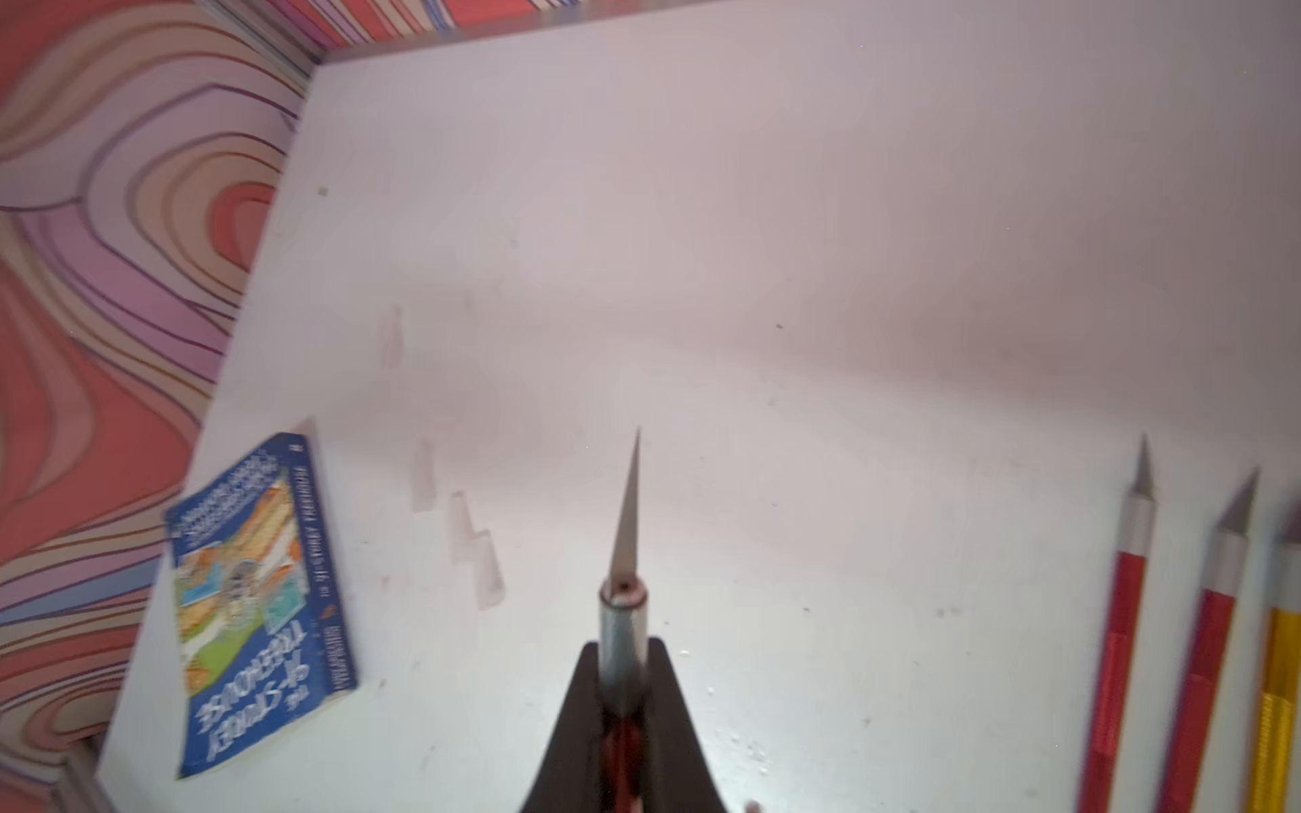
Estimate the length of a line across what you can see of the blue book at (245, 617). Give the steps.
Actual size ≈ 19.5 cm
Edge pixels: (217, 478), (269, 734)
Size in pixels = √((269 − 217)² + (734 − 478)²) = 261 px
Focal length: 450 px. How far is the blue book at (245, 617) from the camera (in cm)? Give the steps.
Depth = focal length × actual size / size in pixels = 450 × 19.5 / 261 = 33.6 cm
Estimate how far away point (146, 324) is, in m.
0.460
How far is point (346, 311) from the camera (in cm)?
40.2
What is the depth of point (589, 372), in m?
0.291
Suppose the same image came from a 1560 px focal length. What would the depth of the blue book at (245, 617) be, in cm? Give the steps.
Depth = focal length × actual size / size in pixels = 1560 × 19.5 / 261 = 116.6 cm
